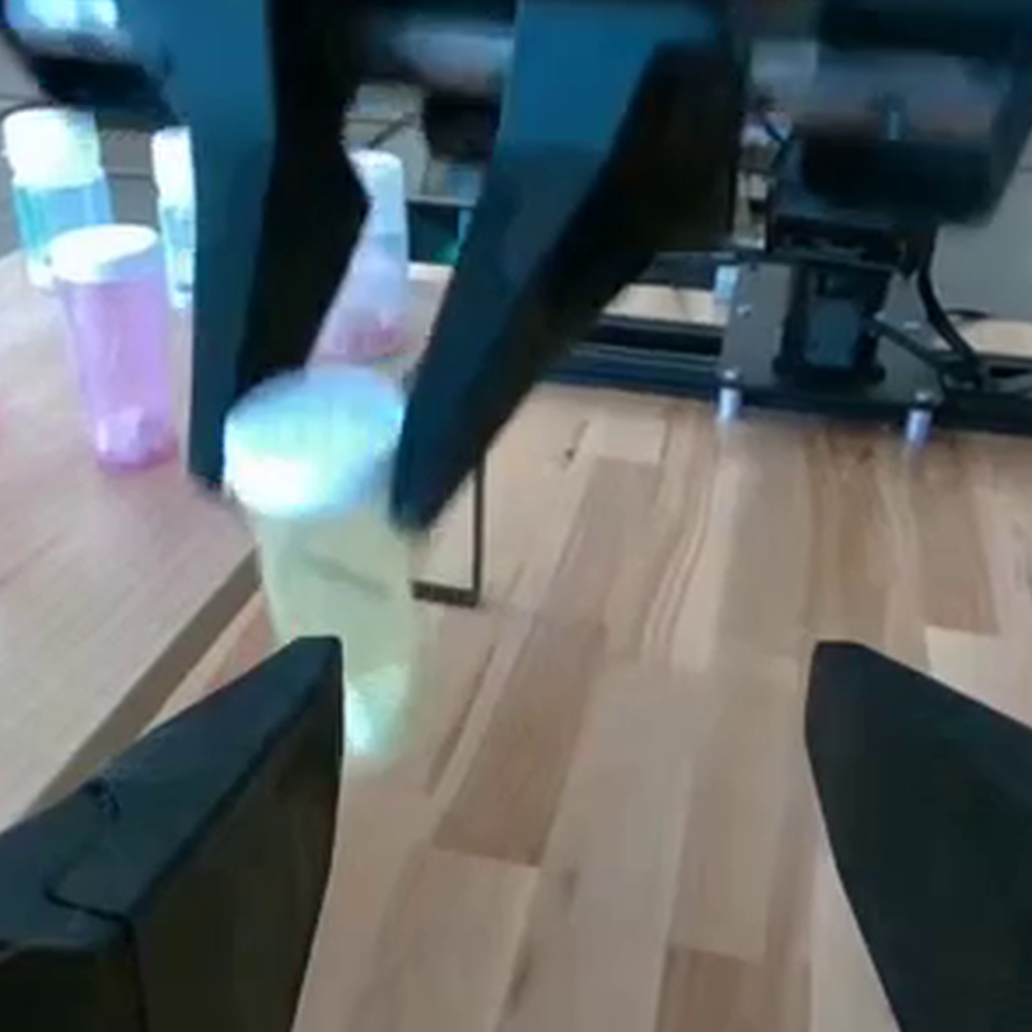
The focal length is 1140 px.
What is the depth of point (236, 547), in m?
0.276
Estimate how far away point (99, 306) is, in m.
0.284
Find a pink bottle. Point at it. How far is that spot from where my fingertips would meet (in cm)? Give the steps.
Where the fingertips would meet: pixel (598, 697), depth ≈ 11.0 cm
Pink bottle: pixel (110, 274), depth ≈ 28.1 cm
Ahead = object depth - fingertip depth = 28.1 - 11.0 = 17.1 cm
Right of the fingertips ≈ -10.5 cm
Down from the fingertips ≈ -7.5 cm
Total distance = √(ahead² + right² + down²) = √(17.1² + (-10.5)² + (-7.5)²) = 21.4 cm
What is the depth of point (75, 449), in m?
0.317
